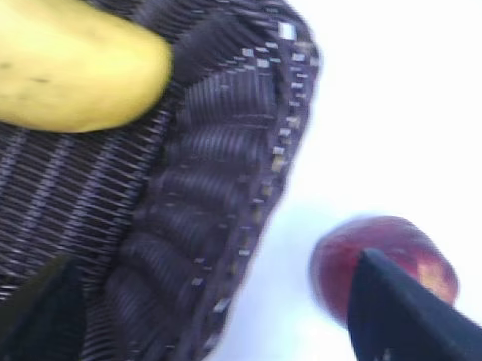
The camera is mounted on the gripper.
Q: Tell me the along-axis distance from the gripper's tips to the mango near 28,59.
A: Approximately 91 millimetres
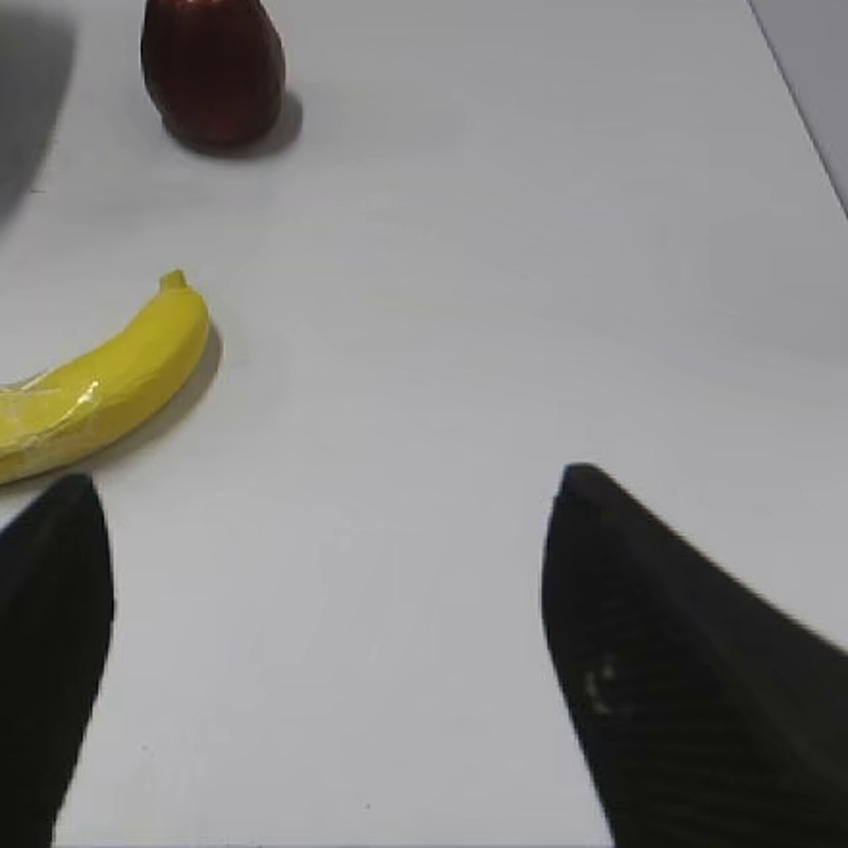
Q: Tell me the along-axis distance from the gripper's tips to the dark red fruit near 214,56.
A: Approximately 377 millimetres
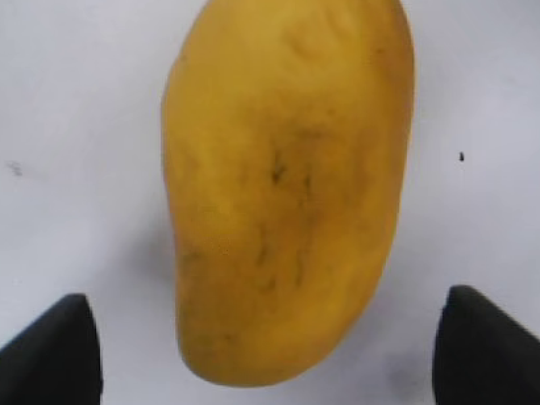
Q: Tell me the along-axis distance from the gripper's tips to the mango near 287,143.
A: Approximately 35 millimetres
